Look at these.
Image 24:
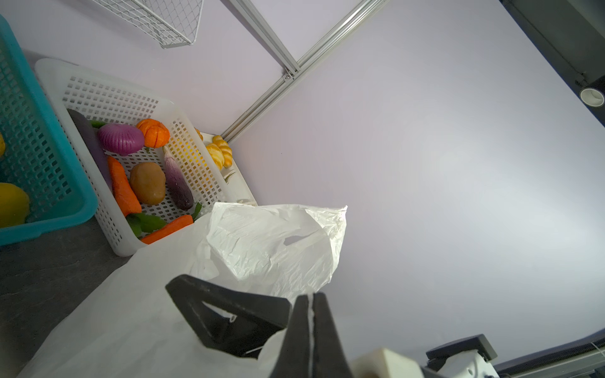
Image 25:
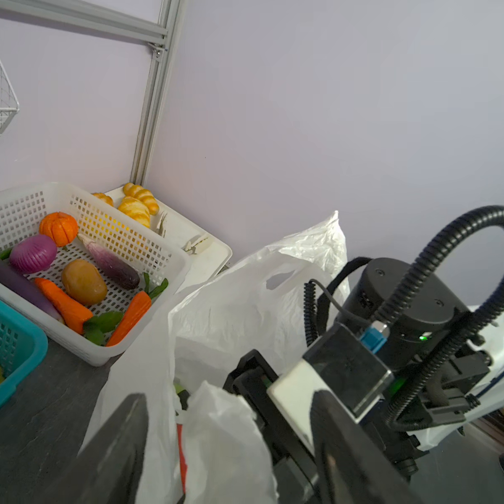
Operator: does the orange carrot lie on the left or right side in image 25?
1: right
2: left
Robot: 2
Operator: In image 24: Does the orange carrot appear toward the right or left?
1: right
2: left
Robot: 2
